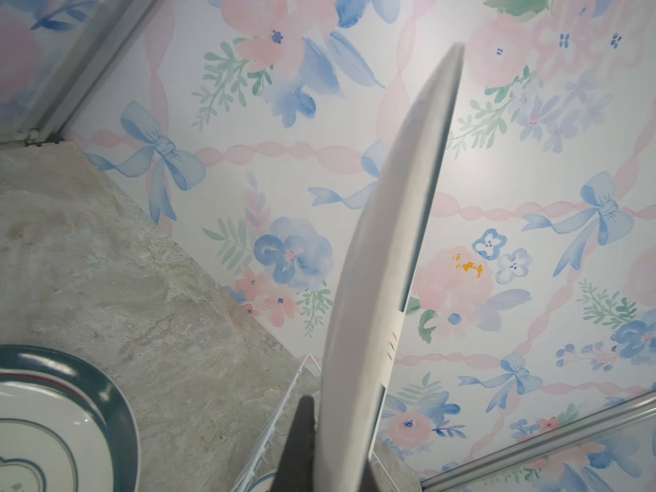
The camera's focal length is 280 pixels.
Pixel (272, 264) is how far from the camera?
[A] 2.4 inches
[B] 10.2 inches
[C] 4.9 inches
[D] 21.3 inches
[D] 21.3 inches
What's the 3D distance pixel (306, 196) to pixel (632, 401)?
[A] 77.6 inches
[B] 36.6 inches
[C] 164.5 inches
[B] 36.6 inches
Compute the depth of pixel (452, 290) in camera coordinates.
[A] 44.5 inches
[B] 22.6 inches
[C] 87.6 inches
[B] 22.6 inches
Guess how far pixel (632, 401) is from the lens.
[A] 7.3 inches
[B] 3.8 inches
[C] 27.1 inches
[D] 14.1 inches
[C] 27.1 inches
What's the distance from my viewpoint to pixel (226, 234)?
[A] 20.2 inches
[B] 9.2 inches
[A] 20.2 inches
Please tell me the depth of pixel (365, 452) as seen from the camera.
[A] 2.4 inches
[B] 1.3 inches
[A] 2.4 inches
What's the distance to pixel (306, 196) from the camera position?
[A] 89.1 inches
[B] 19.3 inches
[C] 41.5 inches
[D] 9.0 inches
[B] 19.3 inches
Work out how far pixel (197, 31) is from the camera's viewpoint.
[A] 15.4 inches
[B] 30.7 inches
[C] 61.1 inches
[A] 15.4 inches
